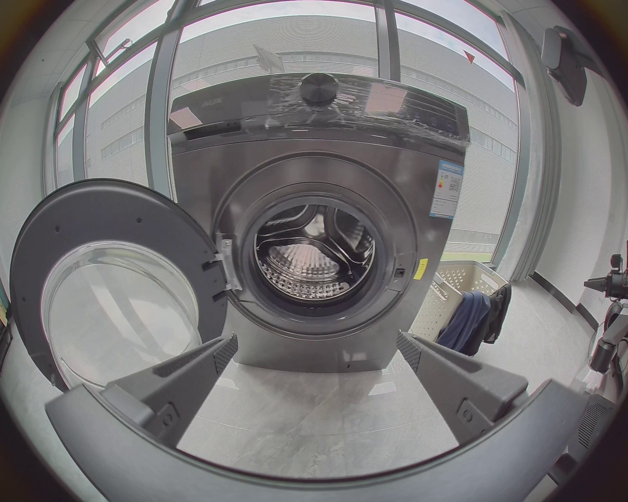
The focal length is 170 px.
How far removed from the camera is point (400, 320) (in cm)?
41.2

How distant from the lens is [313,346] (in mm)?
463

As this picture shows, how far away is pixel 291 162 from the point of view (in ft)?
0.866

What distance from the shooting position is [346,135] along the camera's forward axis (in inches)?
9.28

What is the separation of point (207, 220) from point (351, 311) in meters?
0.388

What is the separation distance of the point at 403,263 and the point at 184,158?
0.499 metres

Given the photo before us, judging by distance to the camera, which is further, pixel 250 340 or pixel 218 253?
pixel 250 340

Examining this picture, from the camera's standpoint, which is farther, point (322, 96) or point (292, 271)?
point (292, 271)

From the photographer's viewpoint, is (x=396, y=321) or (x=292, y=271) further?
(x=292, y=271)

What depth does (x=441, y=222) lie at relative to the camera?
0.960ft

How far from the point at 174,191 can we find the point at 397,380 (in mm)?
901

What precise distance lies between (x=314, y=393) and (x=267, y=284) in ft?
1.408

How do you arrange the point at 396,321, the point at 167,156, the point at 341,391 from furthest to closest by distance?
the point at 341,391 → the point at 396,321 → the point at 167,156

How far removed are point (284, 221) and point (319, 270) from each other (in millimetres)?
243

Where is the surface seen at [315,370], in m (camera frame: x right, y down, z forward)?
(0.007, 0.436, 0.536)

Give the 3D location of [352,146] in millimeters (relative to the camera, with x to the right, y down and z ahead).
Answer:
(62, -168, 244)

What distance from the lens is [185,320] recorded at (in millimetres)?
255

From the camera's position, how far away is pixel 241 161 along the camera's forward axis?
0.259 metres

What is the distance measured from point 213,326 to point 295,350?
0.874 feet

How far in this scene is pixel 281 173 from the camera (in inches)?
10.79

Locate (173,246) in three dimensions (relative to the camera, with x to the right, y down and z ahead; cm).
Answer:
(-23.0, -0.7, 22.9)

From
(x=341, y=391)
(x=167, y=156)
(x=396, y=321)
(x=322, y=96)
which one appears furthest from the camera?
(x=341, y=391)

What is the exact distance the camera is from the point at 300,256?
2.209ft
